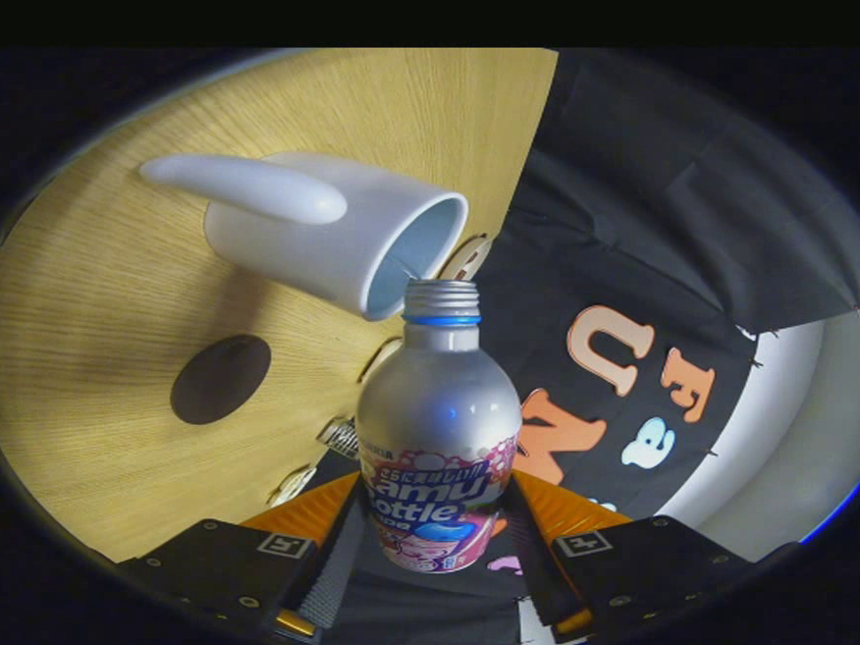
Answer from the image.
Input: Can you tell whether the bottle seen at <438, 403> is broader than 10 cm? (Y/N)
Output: N
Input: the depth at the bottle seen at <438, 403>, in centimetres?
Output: 10.1 cm
